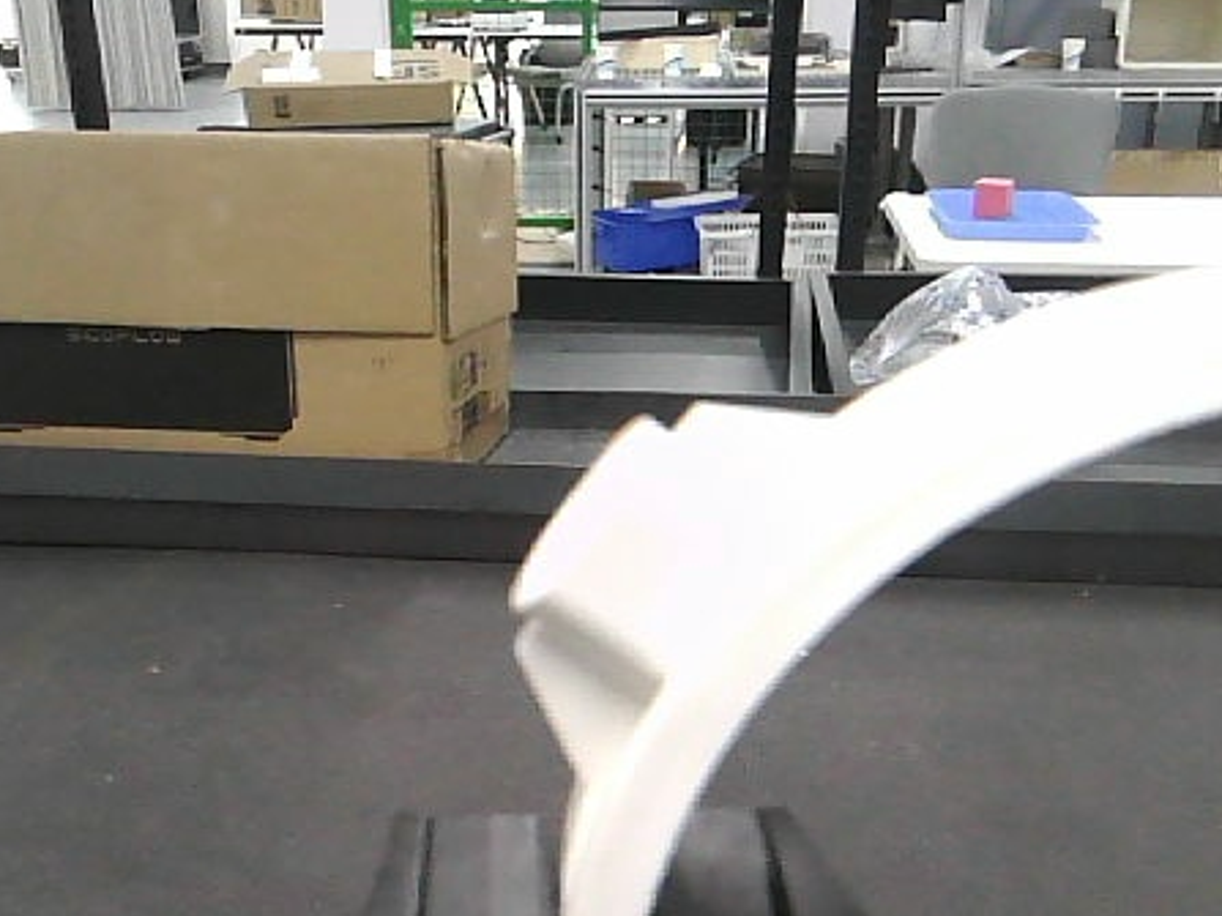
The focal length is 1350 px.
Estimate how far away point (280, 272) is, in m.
0.917
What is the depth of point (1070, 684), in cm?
80.2
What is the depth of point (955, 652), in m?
0.837
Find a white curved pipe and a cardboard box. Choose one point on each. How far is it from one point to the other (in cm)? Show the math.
White curved pipe: at (720, 534), depth ≈ 8.7 cm
Cardboard box: at (17, 384), depth ≈ 97.0 cm
Offset across the image ≈ 42.9 cm
Depth offset = 97.0 − 8.7 = 88.3 cm
Distance = √(offset across the image² + depth offset²) = √(42.9² + 88.3²) = 98.2 cm
